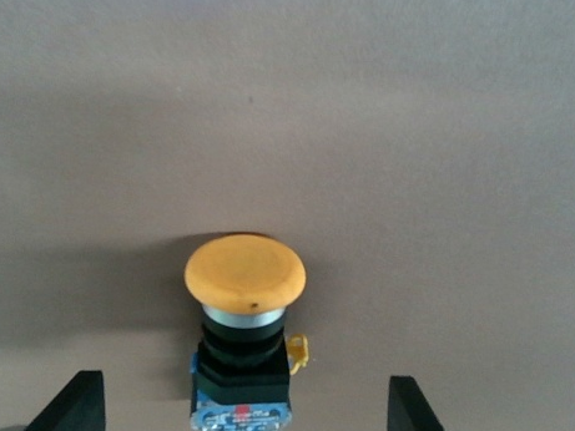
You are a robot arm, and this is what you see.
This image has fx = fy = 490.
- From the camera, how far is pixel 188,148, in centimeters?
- About 16 centimeters.
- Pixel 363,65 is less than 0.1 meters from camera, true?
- No.
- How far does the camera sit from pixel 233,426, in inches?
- Looks like 7 inches.
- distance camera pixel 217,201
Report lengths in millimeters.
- Somewhere near 167 millimeters.
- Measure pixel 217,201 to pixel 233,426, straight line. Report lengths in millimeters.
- It comes to 83 millimeters.
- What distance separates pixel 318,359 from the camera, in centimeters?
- Looks like 21 centimeters.
